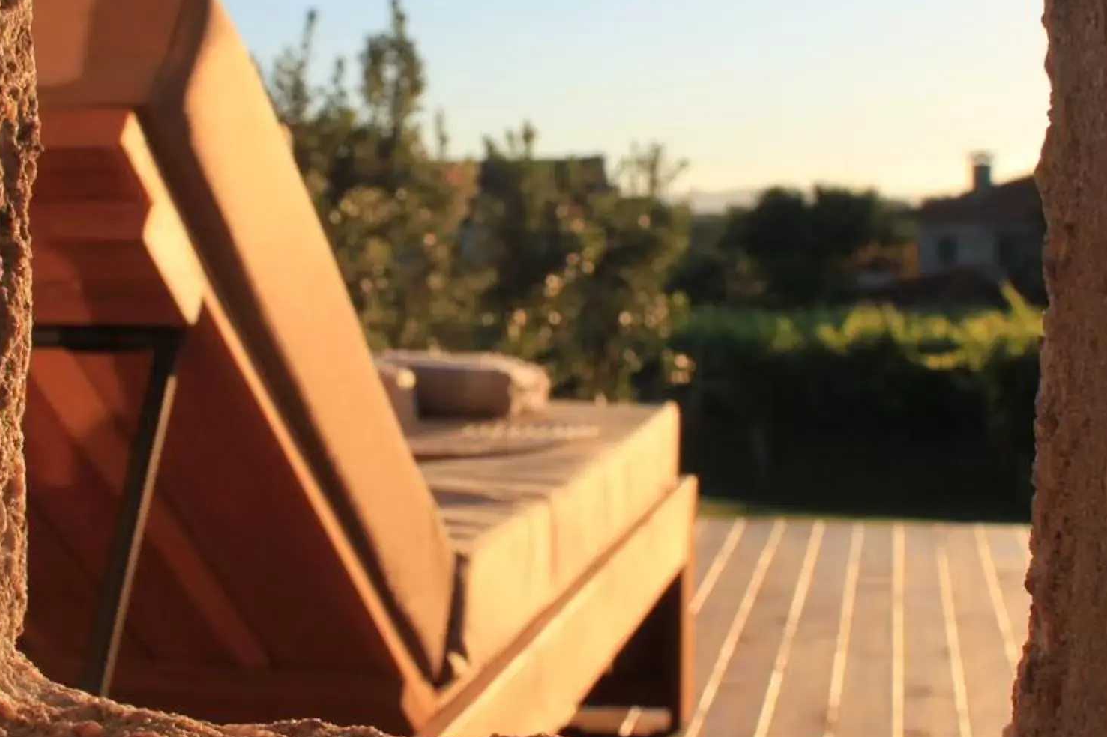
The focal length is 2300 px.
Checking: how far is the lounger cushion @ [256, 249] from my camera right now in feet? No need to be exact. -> approx. 8 ft
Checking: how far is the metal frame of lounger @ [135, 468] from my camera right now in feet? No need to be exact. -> approx. 7 ft
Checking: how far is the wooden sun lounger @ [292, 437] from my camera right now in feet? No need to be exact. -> approx. 8 ft
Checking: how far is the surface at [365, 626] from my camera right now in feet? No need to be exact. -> approx. 8 ft
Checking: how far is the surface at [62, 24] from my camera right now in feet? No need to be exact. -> approx. 7 ft
